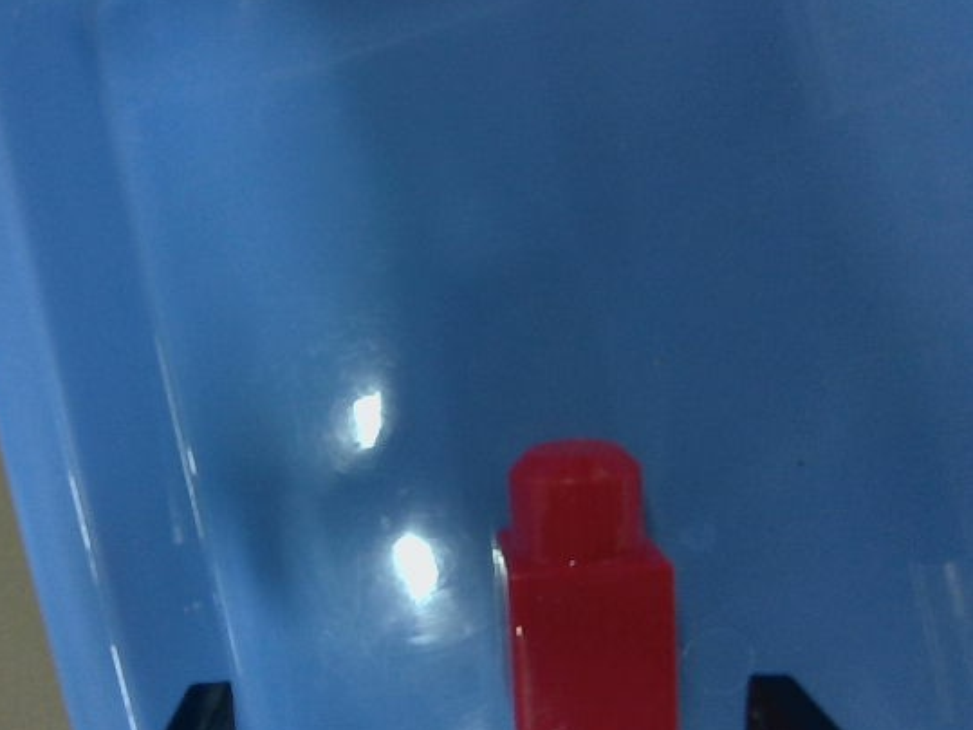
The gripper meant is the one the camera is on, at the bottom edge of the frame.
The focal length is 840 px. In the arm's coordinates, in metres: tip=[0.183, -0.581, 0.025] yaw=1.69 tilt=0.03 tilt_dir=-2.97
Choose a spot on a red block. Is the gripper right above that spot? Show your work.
Red block: pixel (589, 582)
Spot straight below the gripper: (476, 639)
Error right in the picture ≈ 0.021 m
Error up in the picture ≈ 0.022 m
Picture right, in the arm's axes = (cos(yaw), sin(yaw)) = (cos(1.69), sin(1.69)) = (-0.119, 0.993)
Picture up, in the arm's axes = (-sin(yaw), cos(yaw)) = (-0.993, -0.119)
Move = error right × picture right + error up × picture up = 0.021 × (-0.119, 0.993) + 0.022 × (-0.993, -0.119) = (-0.024, 0.018) m
New position = tip + move = (0.183, -0.581) + (-0.024, 0.018) = (0.159, -0.563) m
Distance to move = √((-0.024)² + 0.018²) = 0.030 m
Lined up (within 0.02 m)? 0.030 ≥ 0.02, so no
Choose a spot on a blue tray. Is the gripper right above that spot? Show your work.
Blue tray: pixel (316, 239)
Spot straight below the gripper: (476, 639)
Error right in the picture ≈ -0.033 m
Error up in the picture ≈ 0.090 m
Picture right, in the arm's axes = (cos(yaw), sin(yaw)) = (cos(1.69), sin(1.69)) = (-0.119, 0.993)
Picture up, in the arm's axes = (-sin(yaw), cos(yaw)) = (-0.993, -0.119)
Move = error right × picture right + error up × picture up = -0.033 × (-0.119, 0.993) + 0.090 × (-0.993, -0.119) = (-0.085, -0.043) m
New position = tip + move = (0.183, -0.581) + (-0.085, -0.043) = (0.098, -0.624) m
Distance to move = √((-0.085)² + (-0.043)²) = 0.095 m
Lined up (within 0.02 m)? 0.095 ≥ 0.02, so no
